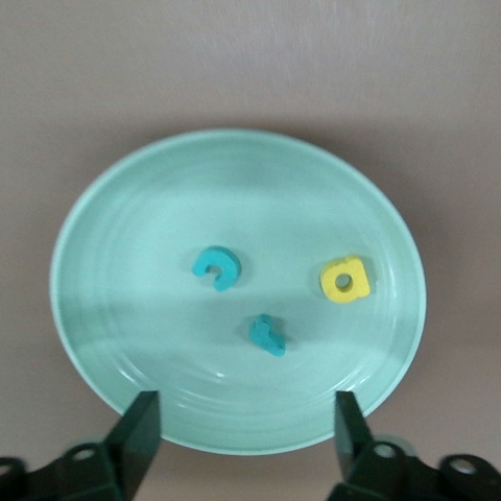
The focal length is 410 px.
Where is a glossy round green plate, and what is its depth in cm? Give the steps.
Location: (124, 209)
Edges: (50, 281), (424, 303)
Apparent span = √((424 − 50)² + (303 − 281)²) = 375 px
Actual span ≈ 19.4 cm
Depth = focal length × actual span / apparent span = 410 × 19.4 / 375 = 21.2 cm
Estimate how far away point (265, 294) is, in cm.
23.3
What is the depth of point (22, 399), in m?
0.271
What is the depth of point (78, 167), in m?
0.210
